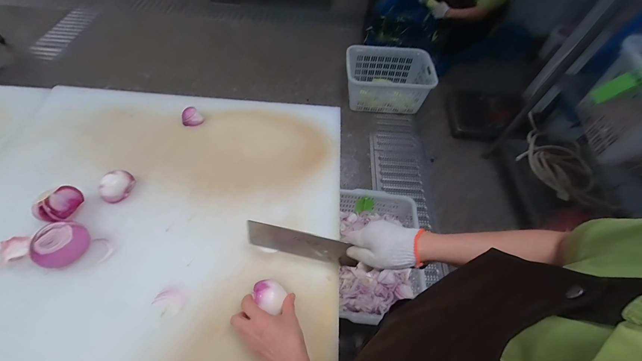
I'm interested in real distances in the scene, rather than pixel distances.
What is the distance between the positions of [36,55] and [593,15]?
358.3 centimetres

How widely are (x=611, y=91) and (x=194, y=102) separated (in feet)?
4.22

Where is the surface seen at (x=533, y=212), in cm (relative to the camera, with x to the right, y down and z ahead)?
(103.8, 15.6, 134.1)

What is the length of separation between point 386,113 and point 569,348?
178.6 cm

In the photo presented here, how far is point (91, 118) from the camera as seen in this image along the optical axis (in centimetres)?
67.1

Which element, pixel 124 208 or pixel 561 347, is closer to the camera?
pixel 561 347

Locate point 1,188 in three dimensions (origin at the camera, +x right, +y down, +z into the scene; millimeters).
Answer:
(-666, 18, 571)

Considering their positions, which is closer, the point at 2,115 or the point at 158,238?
the point at 158,238

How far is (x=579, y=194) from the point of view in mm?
1354

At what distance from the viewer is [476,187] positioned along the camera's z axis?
4.967ft

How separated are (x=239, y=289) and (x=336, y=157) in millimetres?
363

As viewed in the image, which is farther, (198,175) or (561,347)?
(198,175)

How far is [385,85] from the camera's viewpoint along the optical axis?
169.4 centimetres

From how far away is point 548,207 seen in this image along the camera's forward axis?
131.2cm

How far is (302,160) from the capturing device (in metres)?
0.69

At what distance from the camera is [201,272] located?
530 millimetres

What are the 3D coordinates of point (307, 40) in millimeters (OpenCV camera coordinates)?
(-85, -904, 1763)

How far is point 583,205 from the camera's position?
4.102 feet

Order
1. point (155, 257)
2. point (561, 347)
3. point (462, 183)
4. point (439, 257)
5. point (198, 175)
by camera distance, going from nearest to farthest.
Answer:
point (561, 347)
point (439, 257)
point (155, 257)
point (198, 175)
point (462, 183)

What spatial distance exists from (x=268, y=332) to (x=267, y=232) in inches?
6.03

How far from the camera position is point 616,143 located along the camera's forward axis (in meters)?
0.89

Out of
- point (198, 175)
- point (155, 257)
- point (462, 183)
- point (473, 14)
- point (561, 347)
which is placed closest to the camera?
point (561, 347)

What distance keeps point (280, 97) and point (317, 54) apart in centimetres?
37.9
